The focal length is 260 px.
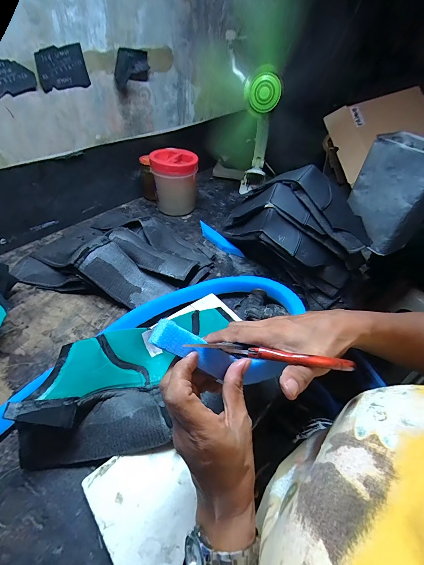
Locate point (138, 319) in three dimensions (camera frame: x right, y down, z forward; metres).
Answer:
(-0.124, 0.063, 0.442)

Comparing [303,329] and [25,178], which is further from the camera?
[25,178]

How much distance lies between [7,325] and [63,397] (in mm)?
242

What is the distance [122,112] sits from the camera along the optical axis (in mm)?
676

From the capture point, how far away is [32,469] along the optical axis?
0.30 m

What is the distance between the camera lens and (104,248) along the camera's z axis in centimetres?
49.2

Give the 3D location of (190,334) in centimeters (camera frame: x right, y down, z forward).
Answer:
(-1.8, 4.5, 22.1)

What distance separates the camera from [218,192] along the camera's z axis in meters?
0.84

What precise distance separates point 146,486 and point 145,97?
2.701 ft

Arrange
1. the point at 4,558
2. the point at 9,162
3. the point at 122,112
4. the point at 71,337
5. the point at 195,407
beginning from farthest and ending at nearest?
the point at 122,112, the point at 9,162, the point at 71,337, the point at 4,558, the point at 195,407

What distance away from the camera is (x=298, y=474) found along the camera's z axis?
24.3 centimetres

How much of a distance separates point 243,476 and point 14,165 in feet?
2.28

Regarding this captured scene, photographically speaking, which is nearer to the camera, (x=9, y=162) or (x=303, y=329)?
(x=303, y=329)

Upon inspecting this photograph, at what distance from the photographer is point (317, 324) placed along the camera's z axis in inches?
10.34

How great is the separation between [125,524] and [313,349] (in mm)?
259

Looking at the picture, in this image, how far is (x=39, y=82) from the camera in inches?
20.66

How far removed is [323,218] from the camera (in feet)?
1.50

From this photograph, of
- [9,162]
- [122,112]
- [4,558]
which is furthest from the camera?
[122,112]

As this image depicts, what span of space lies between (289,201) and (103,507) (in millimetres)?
507

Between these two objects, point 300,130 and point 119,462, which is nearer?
point 119,462

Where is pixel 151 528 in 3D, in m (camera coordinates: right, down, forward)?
(-0.061, 0.249, 0.257)

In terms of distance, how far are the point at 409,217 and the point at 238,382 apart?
60.2 centimetres

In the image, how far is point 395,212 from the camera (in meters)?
0.58
